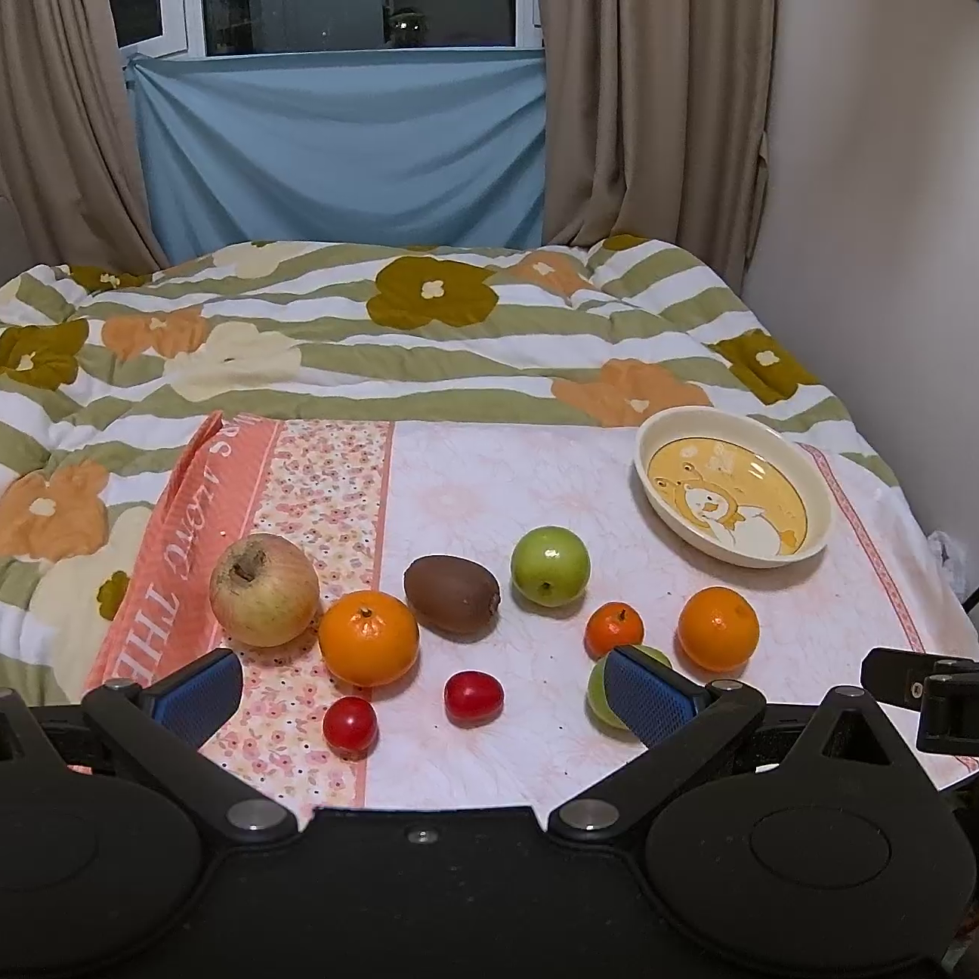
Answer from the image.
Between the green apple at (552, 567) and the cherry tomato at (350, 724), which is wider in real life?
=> The green apple
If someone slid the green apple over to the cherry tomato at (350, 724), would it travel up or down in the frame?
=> Down
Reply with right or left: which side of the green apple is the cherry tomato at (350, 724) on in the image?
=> Left
